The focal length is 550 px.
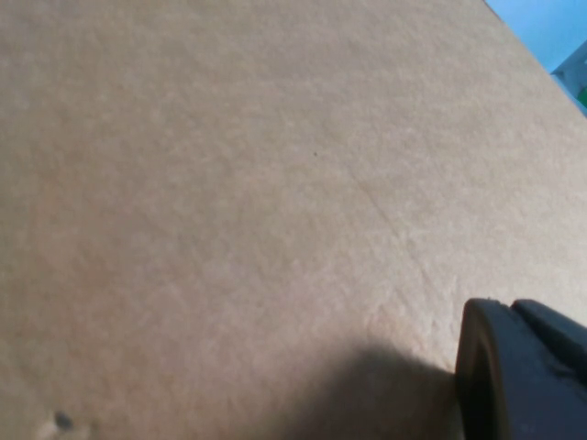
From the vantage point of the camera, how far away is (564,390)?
3.17 inches

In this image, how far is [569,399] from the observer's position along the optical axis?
0.078 m

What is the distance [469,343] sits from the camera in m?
0.107

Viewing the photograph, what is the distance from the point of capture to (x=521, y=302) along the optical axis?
111 mm

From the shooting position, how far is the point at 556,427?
7.0 cm

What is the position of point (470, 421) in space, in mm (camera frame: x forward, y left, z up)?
(106, -34, -37)

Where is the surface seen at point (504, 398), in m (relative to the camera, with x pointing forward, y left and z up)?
(0.077, -0.030, -0.024)

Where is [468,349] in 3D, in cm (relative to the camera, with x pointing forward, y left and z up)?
(10.8, -3.5, -2.4)

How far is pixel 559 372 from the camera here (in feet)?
0.281

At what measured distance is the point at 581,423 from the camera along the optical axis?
7.1cm

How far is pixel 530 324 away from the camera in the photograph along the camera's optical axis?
4.02 inches

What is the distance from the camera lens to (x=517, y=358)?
3.51 inches

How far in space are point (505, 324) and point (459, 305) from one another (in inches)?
1.18
